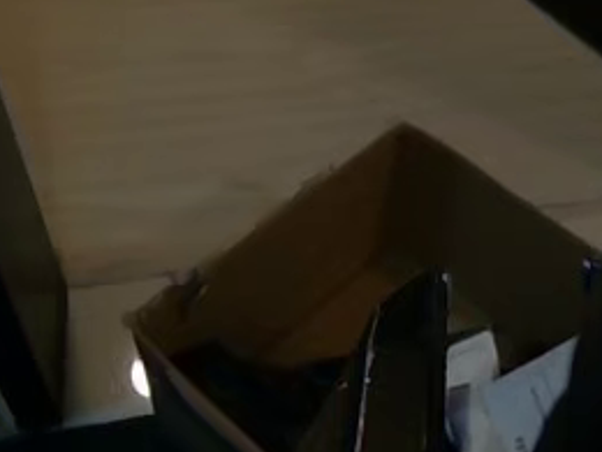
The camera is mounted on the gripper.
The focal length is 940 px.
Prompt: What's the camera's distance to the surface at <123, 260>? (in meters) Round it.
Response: roughly 0.86 m

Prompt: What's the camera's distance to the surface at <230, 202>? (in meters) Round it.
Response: roughly 0.89 m

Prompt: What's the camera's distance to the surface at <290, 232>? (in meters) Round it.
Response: roughly 0.70 m

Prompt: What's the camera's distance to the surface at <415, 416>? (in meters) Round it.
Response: roughly 0.09 m

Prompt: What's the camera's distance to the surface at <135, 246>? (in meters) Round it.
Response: roughly 0.87 m

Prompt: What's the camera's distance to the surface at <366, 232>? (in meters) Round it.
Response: roughly 0.79 m

